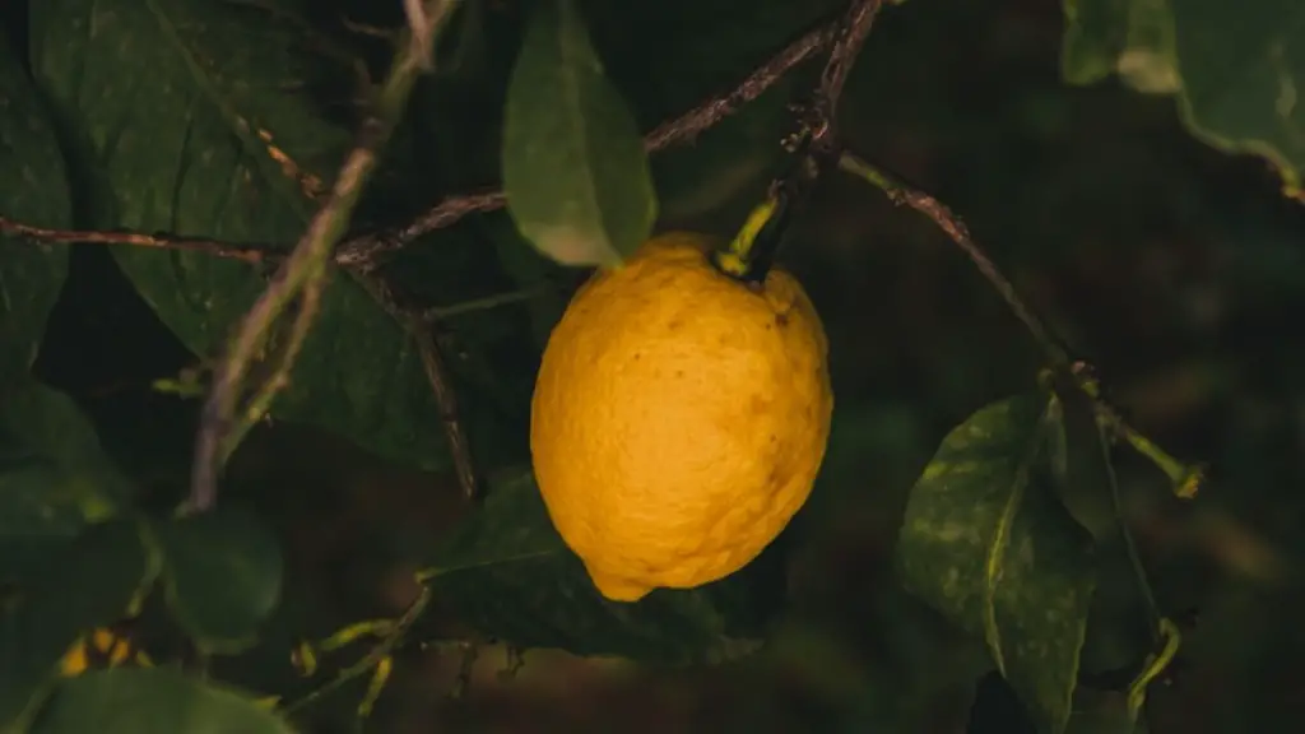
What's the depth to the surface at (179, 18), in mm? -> The depth is 470 millimeters.
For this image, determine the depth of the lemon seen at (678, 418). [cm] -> Estimated at 44.9 centimeters.
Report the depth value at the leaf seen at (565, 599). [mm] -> 513 millimeters from the camera.
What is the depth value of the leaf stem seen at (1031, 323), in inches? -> It's about 18.8 inches away.
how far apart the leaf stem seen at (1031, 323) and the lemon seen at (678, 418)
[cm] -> Close to 8.9 centimeters.
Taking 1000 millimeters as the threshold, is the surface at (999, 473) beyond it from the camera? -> No.
